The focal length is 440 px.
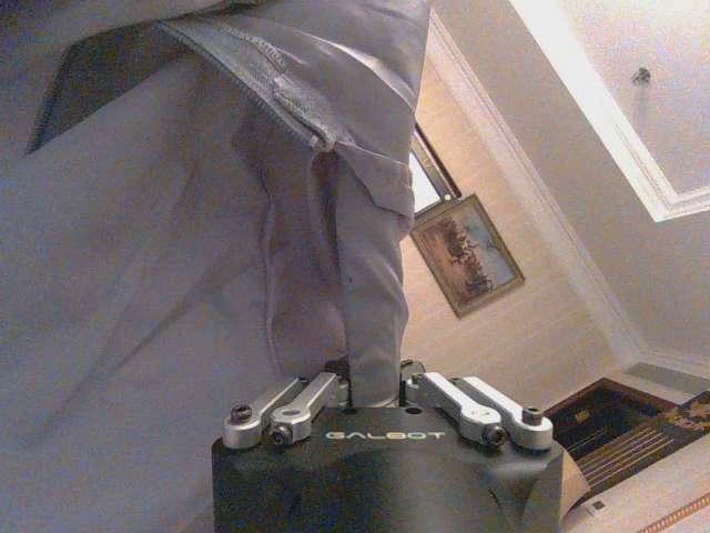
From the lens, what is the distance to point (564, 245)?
3508mm

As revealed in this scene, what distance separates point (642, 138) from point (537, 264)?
1298 mm

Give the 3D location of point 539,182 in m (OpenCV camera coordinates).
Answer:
(1.551, -0.712, 3.535)

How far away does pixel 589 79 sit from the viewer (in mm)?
2532

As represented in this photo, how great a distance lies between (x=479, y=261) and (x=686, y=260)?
137.6 cm

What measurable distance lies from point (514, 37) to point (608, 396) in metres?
2.647

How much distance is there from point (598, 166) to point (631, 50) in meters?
0.740

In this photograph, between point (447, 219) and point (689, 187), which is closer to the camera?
point (689, 187)

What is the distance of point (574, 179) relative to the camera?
10.097ft

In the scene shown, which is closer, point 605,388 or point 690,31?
point 690,31

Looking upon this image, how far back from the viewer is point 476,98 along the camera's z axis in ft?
11.896

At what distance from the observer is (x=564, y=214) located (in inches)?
137.16

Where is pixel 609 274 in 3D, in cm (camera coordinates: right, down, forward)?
(199.9, 3.9, 331.9)

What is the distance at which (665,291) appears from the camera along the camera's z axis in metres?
2.792

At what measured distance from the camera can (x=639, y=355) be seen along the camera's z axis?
3397 millimetres

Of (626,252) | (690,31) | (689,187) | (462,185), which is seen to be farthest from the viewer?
(462,185)

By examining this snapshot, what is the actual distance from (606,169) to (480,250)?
1101mm

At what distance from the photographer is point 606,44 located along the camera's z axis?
231.3 cm

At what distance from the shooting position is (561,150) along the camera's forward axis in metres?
3.021

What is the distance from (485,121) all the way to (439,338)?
183.7 centimetres

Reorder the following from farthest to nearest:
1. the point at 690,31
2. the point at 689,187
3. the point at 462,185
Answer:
the point at 462,185 → the point at 689,187 → the point at 690,31

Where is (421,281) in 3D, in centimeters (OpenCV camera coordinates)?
(58.2, 9.6, 356.3)

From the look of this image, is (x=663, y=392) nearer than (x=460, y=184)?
Yes
